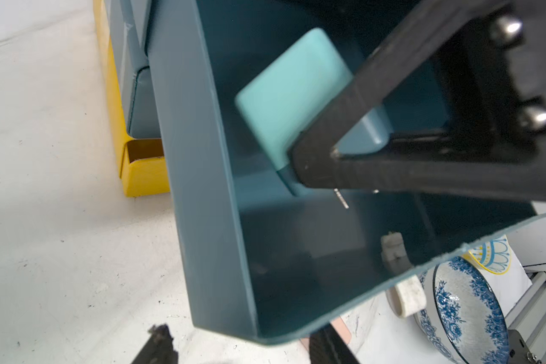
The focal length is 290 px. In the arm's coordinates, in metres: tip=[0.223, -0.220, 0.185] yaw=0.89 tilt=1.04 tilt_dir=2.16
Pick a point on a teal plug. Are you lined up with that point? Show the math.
Teal plug: pixel (292, 90)
Where the gripper would land if it went straight down: (139, 335)
Offset right in the picture ~ 0.006 m
Offset up in the picture ~ 0.073 m
Picture right, in the arm's axes = (cos(yaw), sin(yaw)) = (cos(0.89), sin(0.89)) = (0.629, 0.777)
Picture up, in the arm's axes = (-sin(yaw), cos(yaw)) = (-0.777, 0.629)
Move = offset right * picture right + offset up * picture up = 0.006 * (0.629, 0.777) + 0.073 * (-0.777, 0.629) = (-0.053, 0.051) m
New position = tip + move = (0.223, -0.220) + (-0.053, 0.051) = (0.170, -0.169) m
Distance to move = sqrt((-0.053)**2 + 0.051**2) = 0.074 m
Lined up (within 0.02 m)? 0.074 >= 0.02, so no
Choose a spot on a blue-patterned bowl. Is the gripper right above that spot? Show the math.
Blue-patterned bowl: pixel (460, 320)
Where the gripper would land if it went straight down: (139, 335)
Offset right in the picture ~ 0.398 m
Offset up in the picture ~ 0.015 m
Picture right, in the arm's axes = (cos(yaw), sin(yaw)) = (cos(0.89), sin(0.89)) = (0.629, 0.777)
Picture up, in the arm's axes = (-sin(yaw), cos(yaw)) = (-0.777, 0.629)
Move = offset right * picture right + offset up * picture up = 0.398 * (0.629, 0.777) + 0.015 * (-0.777, 0.629) = (0.239, 0.319) m
New position = tip + move = (0.223, -0.220) + (0.239, 0.319) = (0.462, 0.099) m
Distance to move = sqrt(0.239**2 + 0.319**2) = 0.399 m
Lined up (within 0.02 m)? 0.399 >= 0.02, so no
